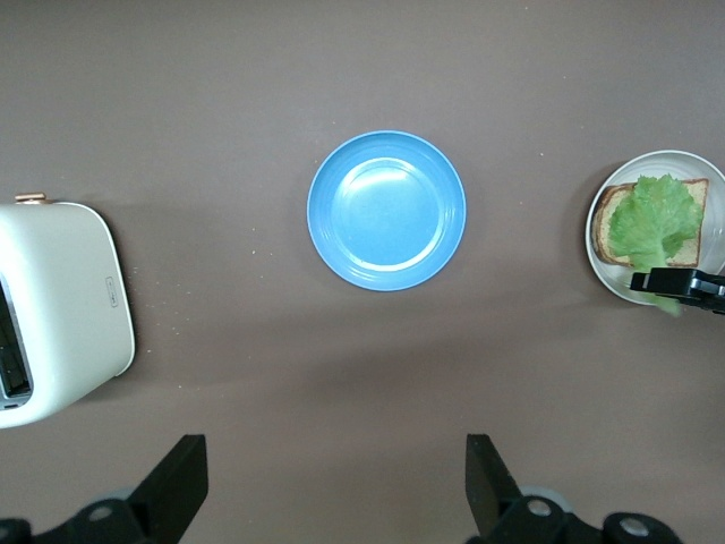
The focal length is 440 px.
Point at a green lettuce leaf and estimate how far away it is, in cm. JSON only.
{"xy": [658, 215], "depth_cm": 52.6}
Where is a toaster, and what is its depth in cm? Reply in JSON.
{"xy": [66, 329], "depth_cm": 44.9}
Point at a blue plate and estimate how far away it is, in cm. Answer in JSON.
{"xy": [386, 203], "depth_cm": 56.4}
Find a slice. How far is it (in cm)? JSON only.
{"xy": [685, 257], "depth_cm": 56.8}
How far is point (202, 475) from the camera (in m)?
0.147
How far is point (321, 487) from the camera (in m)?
0.628
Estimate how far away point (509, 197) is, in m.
0.572
